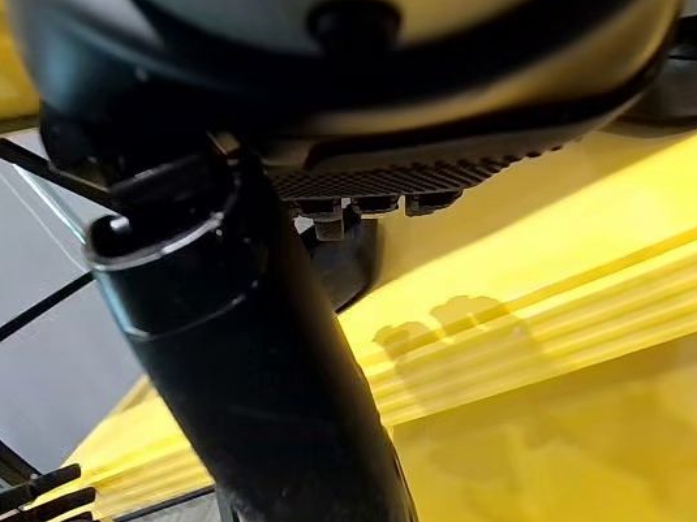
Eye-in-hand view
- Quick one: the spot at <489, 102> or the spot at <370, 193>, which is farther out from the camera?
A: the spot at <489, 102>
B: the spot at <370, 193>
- B
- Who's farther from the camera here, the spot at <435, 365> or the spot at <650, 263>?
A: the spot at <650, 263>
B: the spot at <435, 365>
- B
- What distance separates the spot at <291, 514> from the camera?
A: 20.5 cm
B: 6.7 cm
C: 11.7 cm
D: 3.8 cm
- B
